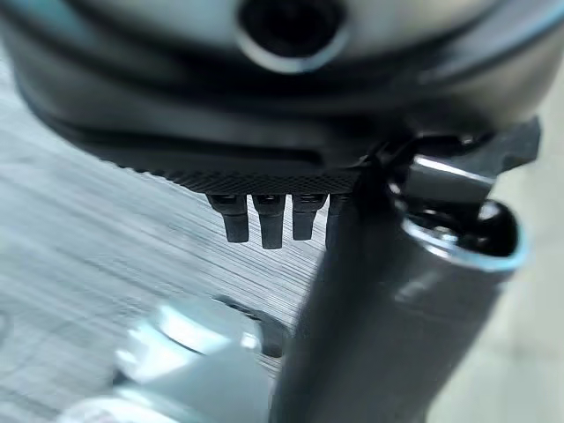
Q: Which is closer to where the photo was taken from, the surface at [515, 235] or the surface at [164, 339]?
(1) the surface at [515, 235]
(2) the surface at [164, 339]
A: 1
Q: Is the gap between the camera and the surface at [125, 389] smaller than 400 mm?
(1) No
(2) Yes
A: 2
Q: What's the depth of the surface at [372, 270] in this frame?
(1) 32 mm
(2) 62 mm
(3) 241 mm
(4) 123 mm
A: 2
Q: Please report the distance between the lens and the surface at [263, 217].
(1) 273 mm
(2) 152 mm
(3) 490 mm
A: 2
